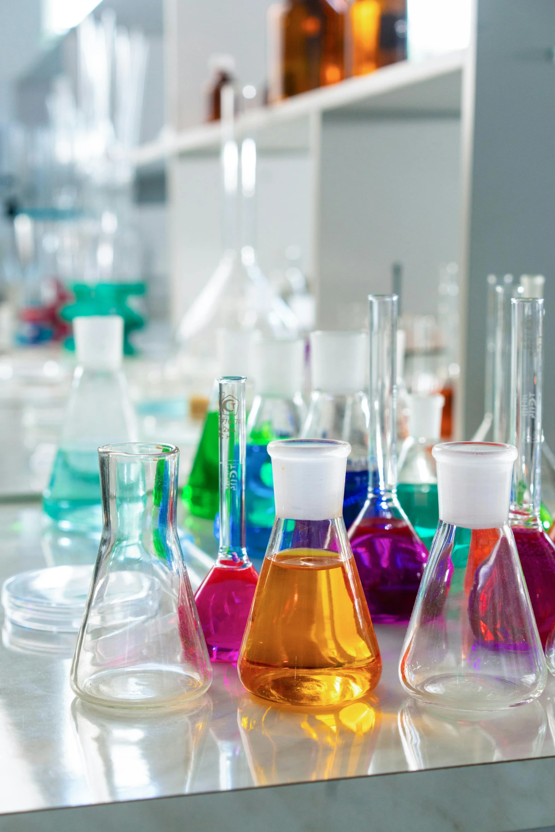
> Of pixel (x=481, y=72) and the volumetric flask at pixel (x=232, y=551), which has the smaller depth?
the volumetric flask at pixel (x=232, y=551)
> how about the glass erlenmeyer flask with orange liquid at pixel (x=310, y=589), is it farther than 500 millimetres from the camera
yes
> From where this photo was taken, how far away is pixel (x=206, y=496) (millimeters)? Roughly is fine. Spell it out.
one thousand twelve millimetres
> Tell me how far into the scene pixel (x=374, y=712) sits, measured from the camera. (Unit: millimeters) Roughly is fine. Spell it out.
six hundred ninety-one millimetres
